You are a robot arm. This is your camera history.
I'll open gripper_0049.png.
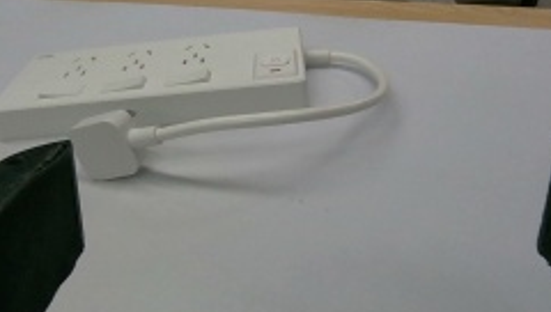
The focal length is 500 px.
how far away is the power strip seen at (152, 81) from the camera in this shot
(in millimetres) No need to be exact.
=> 330 millimeters
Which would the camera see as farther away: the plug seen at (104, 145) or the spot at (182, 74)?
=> the spot at (182, 74)
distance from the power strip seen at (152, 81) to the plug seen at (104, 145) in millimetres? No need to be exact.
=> 73 millimeters
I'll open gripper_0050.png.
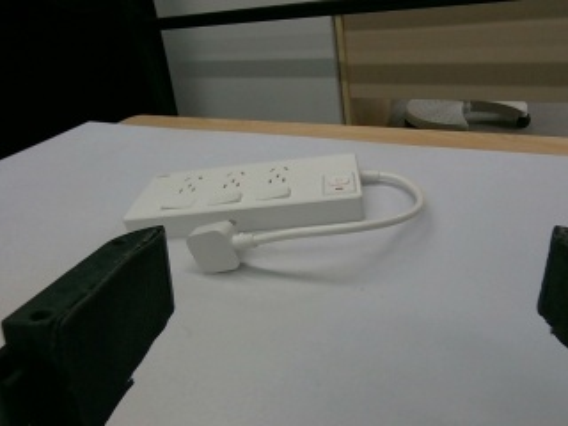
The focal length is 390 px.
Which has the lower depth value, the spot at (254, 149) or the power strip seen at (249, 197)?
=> the power strip seen at (249, 197)
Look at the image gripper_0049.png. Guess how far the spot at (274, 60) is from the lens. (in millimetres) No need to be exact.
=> 330 millimeters
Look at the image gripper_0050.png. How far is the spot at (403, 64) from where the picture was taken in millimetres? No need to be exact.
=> 1421 millimeters
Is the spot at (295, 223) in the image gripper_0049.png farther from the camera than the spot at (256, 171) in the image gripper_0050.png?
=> no
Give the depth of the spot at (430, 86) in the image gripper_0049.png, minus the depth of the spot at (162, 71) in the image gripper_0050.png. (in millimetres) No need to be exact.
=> -1349 millimeters
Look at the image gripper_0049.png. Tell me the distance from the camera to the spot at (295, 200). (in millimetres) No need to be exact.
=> 258 millimeters
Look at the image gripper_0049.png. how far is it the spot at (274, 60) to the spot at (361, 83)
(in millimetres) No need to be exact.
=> 64 millimeters
